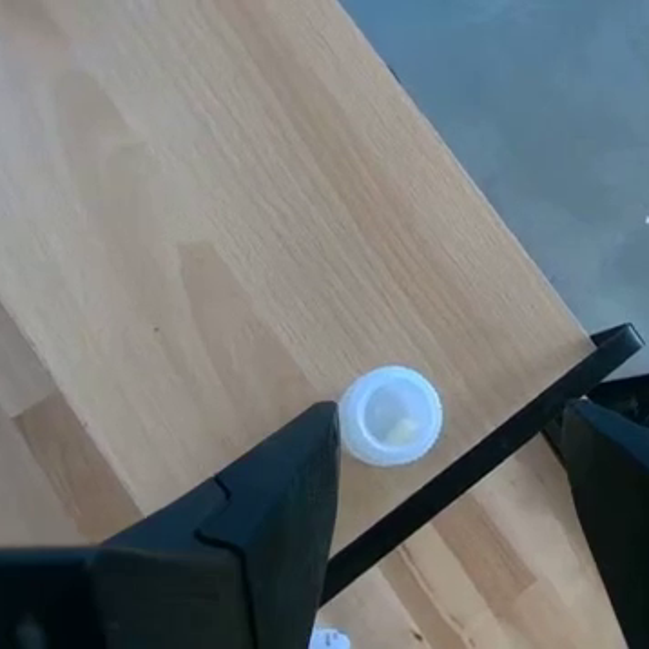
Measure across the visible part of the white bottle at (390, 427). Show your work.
Real size ≈ 3.2 cm
Edges: (390, 367), (390, 466)
Size in pixels = 466 - 367 = 99 px
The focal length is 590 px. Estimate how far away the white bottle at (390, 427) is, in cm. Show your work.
Depth = focal length * real size / size in pixels = 590 * 3.2 / 99 = 19.1 cm
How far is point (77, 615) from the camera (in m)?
0.04
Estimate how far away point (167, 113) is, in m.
0.26
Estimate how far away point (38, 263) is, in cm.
23.5
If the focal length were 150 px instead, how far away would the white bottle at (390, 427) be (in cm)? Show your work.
Depth = focal length * real size / size in pixels = 150 * 3.2 / 99 = 4.8 cm
